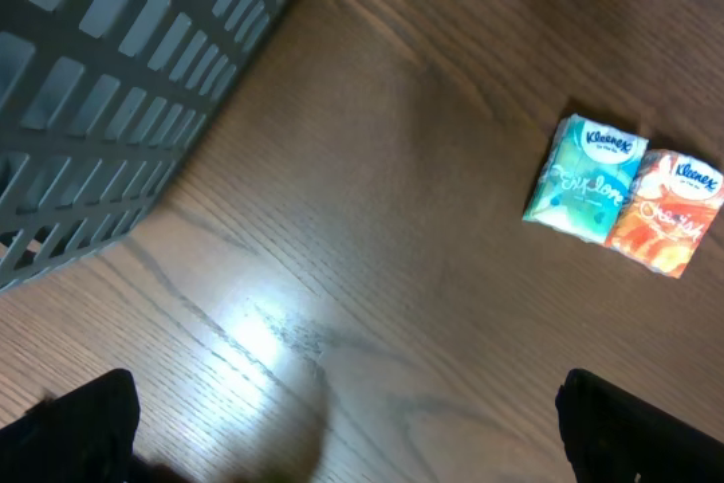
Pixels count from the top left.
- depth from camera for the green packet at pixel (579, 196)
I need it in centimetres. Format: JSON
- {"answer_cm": 28.4}
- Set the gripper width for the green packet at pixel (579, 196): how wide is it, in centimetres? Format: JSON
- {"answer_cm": 5.5}
